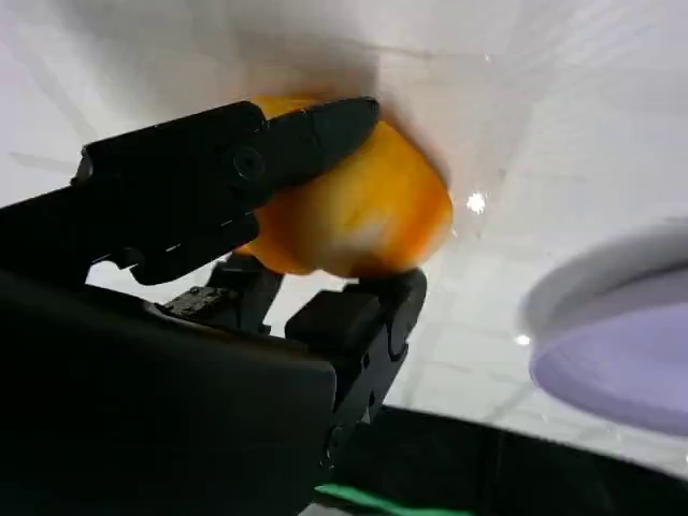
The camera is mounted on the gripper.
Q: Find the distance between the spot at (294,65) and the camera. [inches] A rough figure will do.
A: I'd estimate 5 inches.
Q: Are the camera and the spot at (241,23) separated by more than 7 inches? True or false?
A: false
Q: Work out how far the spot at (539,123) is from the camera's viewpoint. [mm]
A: The camera is 123 millimeters from the spot at (539,123).
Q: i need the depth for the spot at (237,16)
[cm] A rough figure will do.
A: It's about 12 centimeters away.
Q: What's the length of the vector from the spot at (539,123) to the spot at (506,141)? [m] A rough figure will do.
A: I get 0.01 meters.
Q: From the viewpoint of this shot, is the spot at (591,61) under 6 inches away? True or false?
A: true
